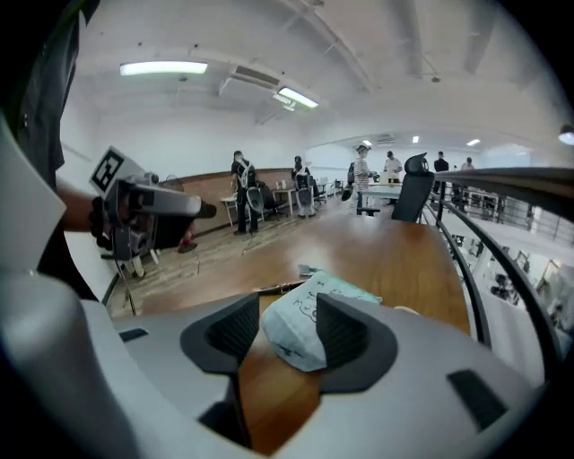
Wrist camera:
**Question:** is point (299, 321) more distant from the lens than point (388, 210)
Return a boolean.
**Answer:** False

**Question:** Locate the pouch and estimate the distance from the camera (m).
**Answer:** (300, 336), 0.13 meters

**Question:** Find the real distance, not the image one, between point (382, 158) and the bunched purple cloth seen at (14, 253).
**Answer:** I don't see the bunched purple cloth anywhere in the frame.

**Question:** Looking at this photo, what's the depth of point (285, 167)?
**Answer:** 4.16 meters

